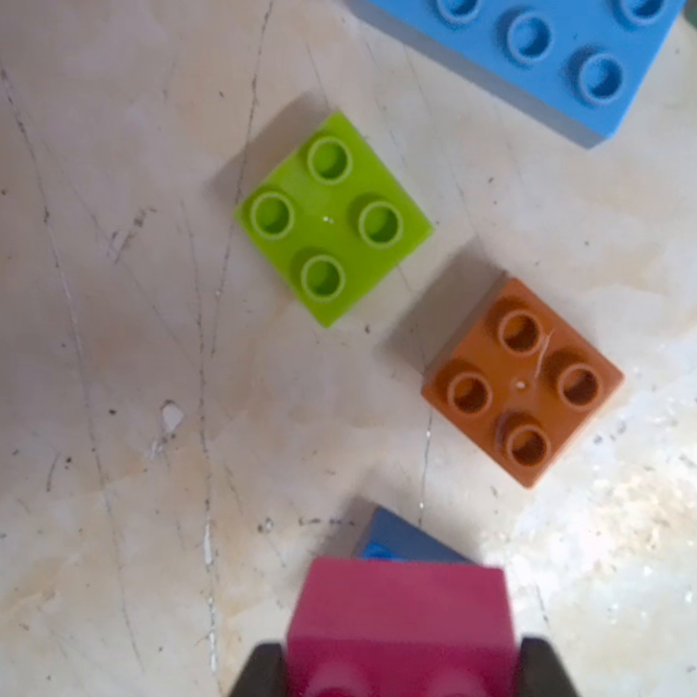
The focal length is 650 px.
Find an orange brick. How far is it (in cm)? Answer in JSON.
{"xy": [524, 378], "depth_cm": 13.9}
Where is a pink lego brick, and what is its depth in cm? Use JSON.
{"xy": [402, 631], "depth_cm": 8.8}
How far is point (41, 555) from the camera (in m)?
0.17
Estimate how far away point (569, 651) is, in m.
0.17
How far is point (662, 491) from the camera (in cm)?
15.9
